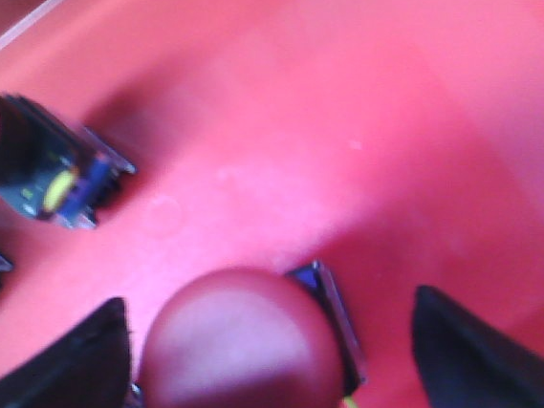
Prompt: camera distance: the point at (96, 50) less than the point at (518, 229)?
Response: no

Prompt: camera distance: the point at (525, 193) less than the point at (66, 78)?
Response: yes

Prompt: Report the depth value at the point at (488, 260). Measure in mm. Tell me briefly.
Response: Around 148mm.

